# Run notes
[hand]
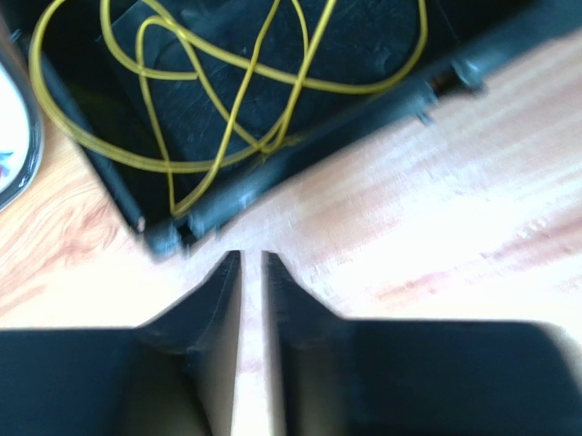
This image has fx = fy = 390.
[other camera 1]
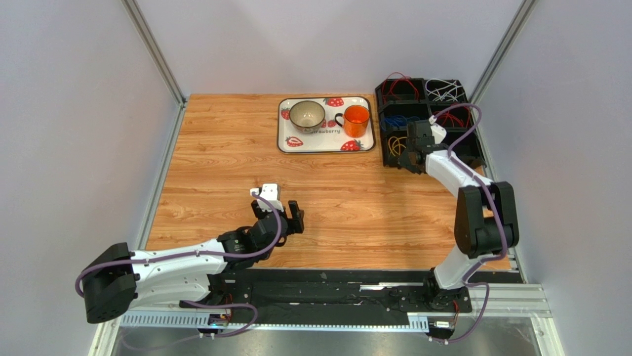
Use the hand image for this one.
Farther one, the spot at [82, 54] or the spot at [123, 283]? The spot at [123, 283] sits farther back.
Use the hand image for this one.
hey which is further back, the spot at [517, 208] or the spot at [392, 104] Farther: the spot at [517, 208]
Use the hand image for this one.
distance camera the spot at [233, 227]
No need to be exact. Roughly 21 centimeters.
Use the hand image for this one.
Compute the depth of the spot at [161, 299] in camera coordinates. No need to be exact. 23 centimeters from the camera.
